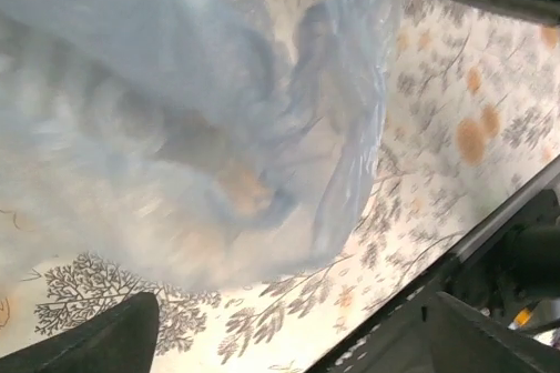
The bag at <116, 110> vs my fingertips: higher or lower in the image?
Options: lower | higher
higher

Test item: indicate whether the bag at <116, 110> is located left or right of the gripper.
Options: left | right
left

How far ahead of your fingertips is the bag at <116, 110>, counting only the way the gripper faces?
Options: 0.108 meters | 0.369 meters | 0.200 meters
0.108 meters

